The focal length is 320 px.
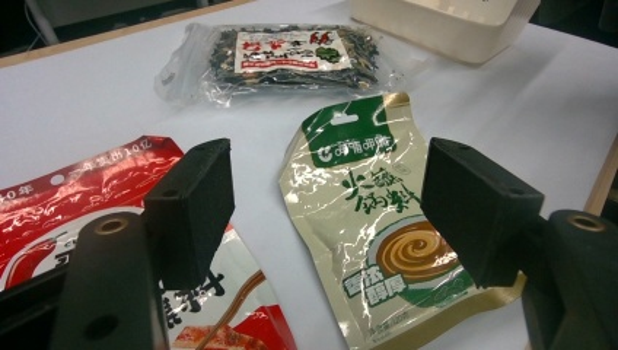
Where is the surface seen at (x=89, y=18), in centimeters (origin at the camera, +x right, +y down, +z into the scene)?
(-102.0, -73.1, 145.9)

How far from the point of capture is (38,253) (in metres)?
0.181

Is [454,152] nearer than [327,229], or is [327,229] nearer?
[454,152]

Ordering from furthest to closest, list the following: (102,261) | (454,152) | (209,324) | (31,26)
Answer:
(31,26)
(209,324)
(454,152)
(102,261)

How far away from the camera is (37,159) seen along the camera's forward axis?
0.804 ft

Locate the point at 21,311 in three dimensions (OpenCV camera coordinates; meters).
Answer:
(-0.055, 0.026, 0.060)

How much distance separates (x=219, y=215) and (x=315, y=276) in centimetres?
11.1

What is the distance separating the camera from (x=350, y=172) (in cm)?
24.3

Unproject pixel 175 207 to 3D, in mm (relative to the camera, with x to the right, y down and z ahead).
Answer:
(-31, 8, 73)

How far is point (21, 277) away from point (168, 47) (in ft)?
1.010

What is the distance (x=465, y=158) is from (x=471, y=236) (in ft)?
0.075

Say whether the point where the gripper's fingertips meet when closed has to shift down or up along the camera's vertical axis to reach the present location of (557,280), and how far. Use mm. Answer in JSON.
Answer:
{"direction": "down", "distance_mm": 25}

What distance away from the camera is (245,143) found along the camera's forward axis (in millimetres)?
271

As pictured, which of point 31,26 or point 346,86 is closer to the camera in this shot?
point 346,86

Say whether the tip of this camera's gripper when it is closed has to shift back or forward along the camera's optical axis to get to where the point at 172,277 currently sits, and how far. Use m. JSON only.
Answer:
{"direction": "back", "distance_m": 0.027}

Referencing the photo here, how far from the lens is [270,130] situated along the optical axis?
28.5 centimetres

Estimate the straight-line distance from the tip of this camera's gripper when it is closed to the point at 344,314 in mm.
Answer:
106

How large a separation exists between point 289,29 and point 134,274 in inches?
15.41

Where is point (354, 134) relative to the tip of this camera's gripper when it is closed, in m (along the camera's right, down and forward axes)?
(0.032, -0.027, 0.144)

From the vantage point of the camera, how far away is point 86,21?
4.843 feet

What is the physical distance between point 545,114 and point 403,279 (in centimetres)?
27.3

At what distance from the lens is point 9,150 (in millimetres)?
250

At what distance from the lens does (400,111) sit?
269mm

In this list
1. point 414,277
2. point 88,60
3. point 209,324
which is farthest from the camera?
point 88,60

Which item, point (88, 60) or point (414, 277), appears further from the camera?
point (88, 60)

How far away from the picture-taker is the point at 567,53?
437 mm

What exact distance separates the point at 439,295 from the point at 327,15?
448 millimetres
